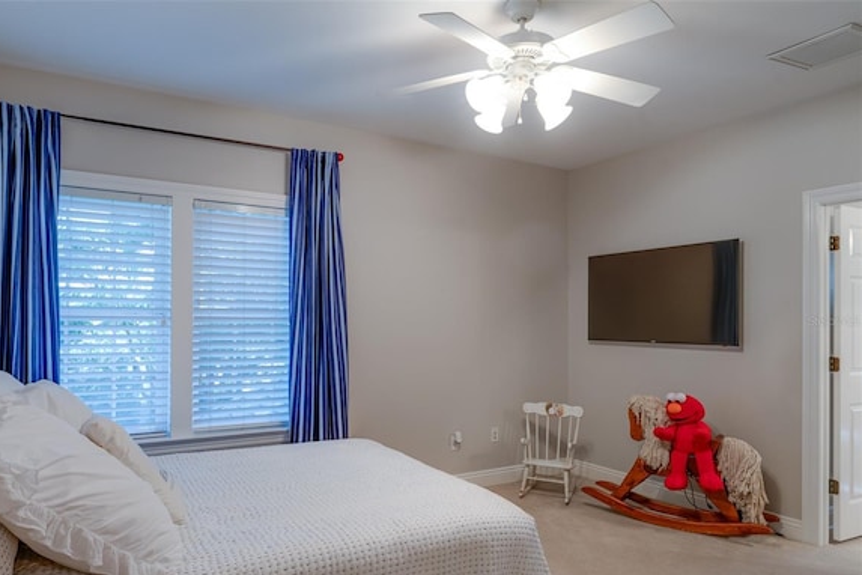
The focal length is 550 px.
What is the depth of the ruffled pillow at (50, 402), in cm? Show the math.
Endpoints: (26, 384), (89, 419)
Physical size ~ 26.6 cm
Size in pixels = sqrt((89 - 26)**2 + (419 - 384)**2) = 72 px
Depth = focal length * physical size / size in pixels = 550 * 26.6 / 72 = 203.2 cm
